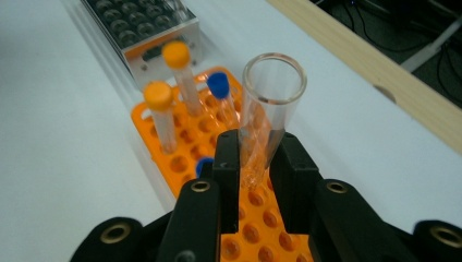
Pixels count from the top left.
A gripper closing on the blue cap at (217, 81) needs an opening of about 0.5 inches.
